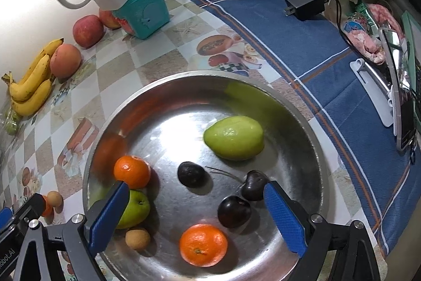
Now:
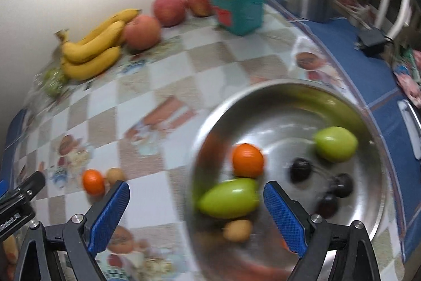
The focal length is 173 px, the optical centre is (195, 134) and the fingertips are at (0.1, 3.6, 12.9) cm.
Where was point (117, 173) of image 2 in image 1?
[53, 195]
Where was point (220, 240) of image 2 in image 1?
[127, 248]
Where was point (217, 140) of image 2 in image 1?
[110, 155]
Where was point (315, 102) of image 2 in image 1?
[215, 91]
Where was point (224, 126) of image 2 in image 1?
[112, 141]
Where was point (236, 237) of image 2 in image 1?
[133, 246]
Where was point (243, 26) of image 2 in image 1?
[144, 30]
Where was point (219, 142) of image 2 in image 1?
[112, 156]
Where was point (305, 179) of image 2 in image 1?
[202, 183]
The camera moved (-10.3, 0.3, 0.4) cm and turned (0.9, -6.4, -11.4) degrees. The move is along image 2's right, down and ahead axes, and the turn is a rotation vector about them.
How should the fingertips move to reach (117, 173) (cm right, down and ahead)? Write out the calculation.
Match in image 1: (53, 195)
Lens distortion: too large to triangulate
Depth by eye ≈ 19.2 cm
Right of the camera ≈ -9.5 cm
Down from the camera ≈ 4.7 cm
Offset = (right, down, depth) - fingertips = (-9.5, 4.7, 19.2) - (0.1, 3.6, 12.9) = (-9.6, 1.1, 6.3) cm
If I closed now, would that point be between the fingertips? no
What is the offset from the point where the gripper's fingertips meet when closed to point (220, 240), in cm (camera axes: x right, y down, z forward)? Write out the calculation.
Match in image 1: (127, 248)
Lens distortion: too large to triangulate
Depth by eye ≈ 14.7 cm
Right of the camera ≈ 2.5 cm
Down from the camera ≈ 10.5 cm
Offset = (right, down, depth) - fingertips = (2.5, 10.5, 14.7) - (0.1, 3.6, 12.9) = (2.4, 6.9, 1.8) cm
If I closed now, would that point be between the fingertips? no
